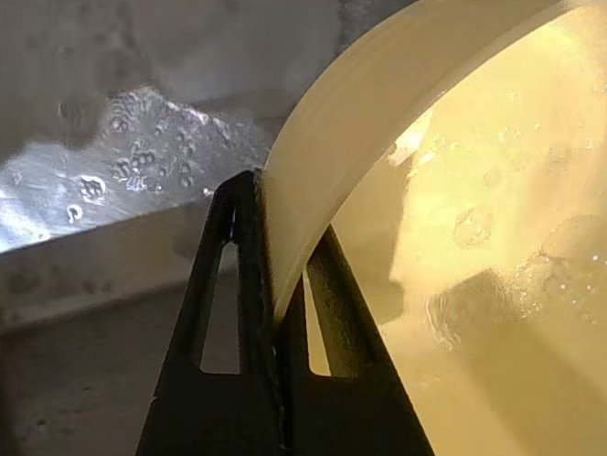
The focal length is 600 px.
Input: How much more depth does the spot at pixel (12, 349) have than the wet bowl at (528, 249)?
Output: 16.9 cm.
Input: How much more depth does the spot at pixel (57, 70) have than the spot at pixel (532, 128)?
Output: 21.9 cm.
Input: How much more depth does the spot at pixel (79, 320) have than the spot at pixel (405, 303)?
Output: 20.2 cm.
Input: Tell me the distance from the viewpoint to the spot at pixel (500, 259).
Output: 17.2 cm.
Input: Looking at this photo, what's the depth of the spot at pixel (600, 172)?
Output: 16.0 cm.
Input: Give me the direct distance from the wet bowl at (528, 249) to the spot at pixel (405, 303).
Output: 3.5 cm.
